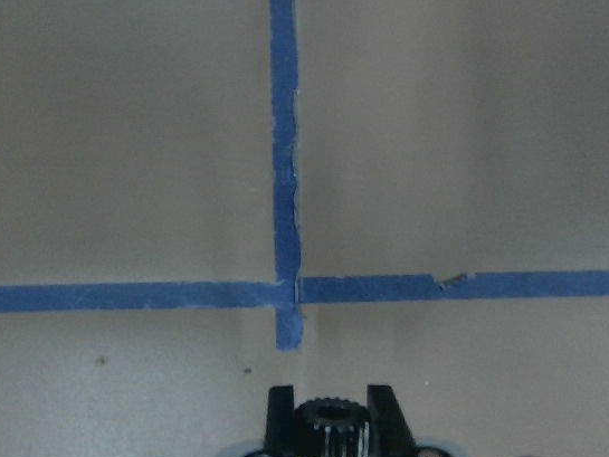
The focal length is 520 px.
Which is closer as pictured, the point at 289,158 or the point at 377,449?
the point at 377,449

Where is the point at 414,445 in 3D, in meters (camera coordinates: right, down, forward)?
(0.025, 0.049, 0.118)

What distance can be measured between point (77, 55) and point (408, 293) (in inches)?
5.92

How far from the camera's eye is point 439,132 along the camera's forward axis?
0.20 metres

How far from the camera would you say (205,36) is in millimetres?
189

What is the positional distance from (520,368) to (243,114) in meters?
0.14

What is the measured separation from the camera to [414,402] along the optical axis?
7.91 inches

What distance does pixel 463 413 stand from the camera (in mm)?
202

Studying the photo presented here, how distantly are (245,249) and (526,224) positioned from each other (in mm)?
107

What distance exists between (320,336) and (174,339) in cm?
5.5

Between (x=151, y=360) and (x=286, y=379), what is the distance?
52 millimetres

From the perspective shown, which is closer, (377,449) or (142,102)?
(377,449)

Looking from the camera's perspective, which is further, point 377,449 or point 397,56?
point 397,56

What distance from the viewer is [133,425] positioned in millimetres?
196

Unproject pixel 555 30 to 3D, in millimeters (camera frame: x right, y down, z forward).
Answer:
(94, -74, 196)

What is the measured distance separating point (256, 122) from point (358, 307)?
7.9 centimetres

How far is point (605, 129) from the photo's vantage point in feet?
0.65

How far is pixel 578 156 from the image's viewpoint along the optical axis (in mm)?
199

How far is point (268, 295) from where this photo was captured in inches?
7.69

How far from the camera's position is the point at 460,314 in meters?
0.20

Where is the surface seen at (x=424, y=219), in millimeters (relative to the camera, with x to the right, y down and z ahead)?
(45, -3, 197)
